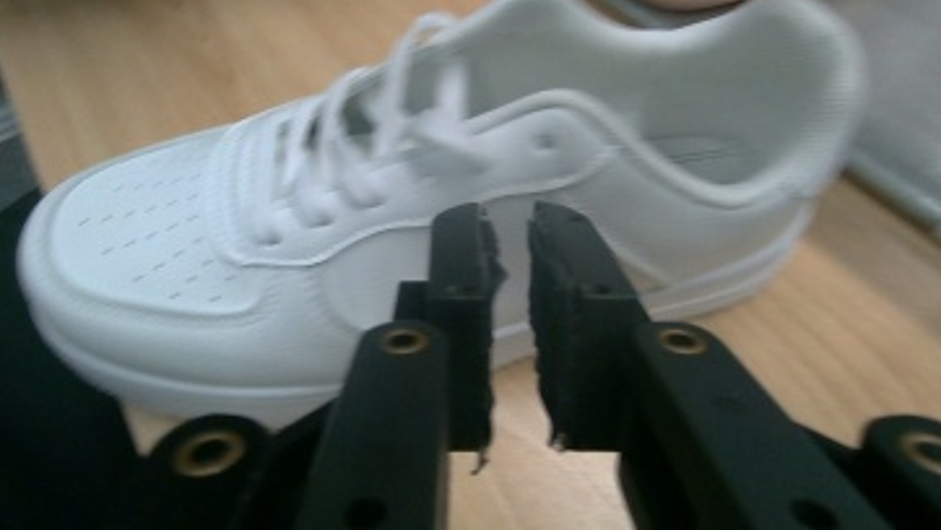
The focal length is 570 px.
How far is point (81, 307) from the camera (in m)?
0.166
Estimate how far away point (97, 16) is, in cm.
32.8
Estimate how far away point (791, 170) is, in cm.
16.2
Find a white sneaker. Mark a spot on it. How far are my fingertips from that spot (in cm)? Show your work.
Where the fingertips would meet: at (503, 250), depth ≈ 11.2 cm
White sneaker: at (219, 250), depth ≈ 16.4 cm
Ahead = object depth - fingertip depth = 16.4 - 11.2 = 5.2 cm
Right of the fingertips ≈ -7.8 cm
Down from the fingertips ≈ 0.3 cm
Total distance = √(ahead² + right² + down²) = √(5.2² + (-7.8)² + 0.3²) = 9.4 cm
